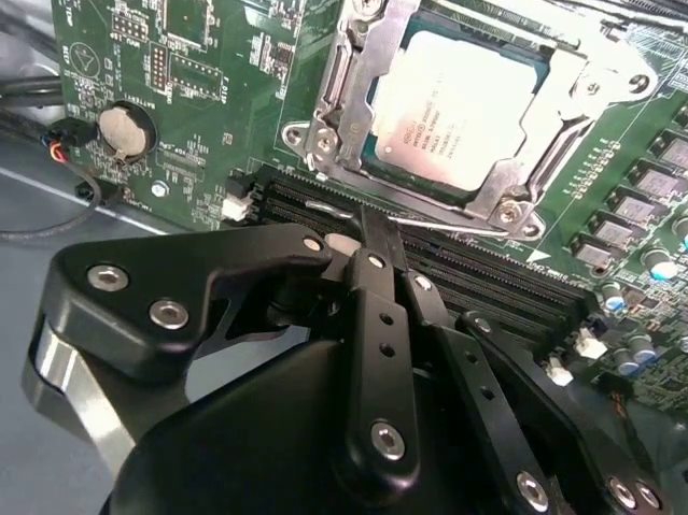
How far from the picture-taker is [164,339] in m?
0.066

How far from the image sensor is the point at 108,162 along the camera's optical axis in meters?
0.187

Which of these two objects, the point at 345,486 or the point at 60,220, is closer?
the point at 345,486

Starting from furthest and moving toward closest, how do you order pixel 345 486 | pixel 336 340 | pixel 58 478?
pixel 58 478, pixel 336 340, pixel 345 486

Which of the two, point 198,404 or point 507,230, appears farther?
point 507,230

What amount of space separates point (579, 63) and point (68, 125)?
18.6 centimetres

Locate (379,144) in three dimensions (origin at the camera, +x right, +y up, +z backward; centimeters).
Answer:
(1.2, 3.9, -14.5)

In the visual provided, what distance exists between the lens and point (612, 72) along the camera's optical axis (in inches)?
4.79

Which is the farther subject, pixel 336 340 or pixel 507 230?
pixel 507 230

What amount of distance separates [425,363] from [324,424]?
3.8 cm

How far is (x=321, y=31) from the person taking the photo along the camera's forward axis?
5.33 inches

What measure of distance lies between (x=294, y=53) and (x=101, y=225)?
0.380ft

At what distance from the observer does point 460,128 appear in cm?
13.6

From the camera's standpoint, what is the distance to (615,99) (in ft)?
0.414

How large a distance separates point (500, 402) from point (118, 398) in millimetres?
68

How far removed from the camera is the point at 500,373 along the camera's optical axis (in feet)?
0.350

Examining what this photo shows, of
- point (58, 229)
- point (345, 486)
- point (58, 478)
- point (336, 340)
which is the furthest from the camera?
point (58, 229)

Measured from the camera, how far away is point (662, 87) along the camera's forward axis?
0.124 metres

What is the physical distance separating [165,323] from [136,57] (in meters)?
0.130

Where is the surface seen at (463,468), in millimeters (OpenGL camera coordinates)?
(21, -37, -74)

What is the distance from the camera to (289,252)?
0.339 feet

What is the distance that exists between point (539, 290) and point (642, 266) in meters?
0.037

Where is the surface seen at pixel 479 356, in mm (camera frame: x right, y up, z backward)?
(31, -23, -97)
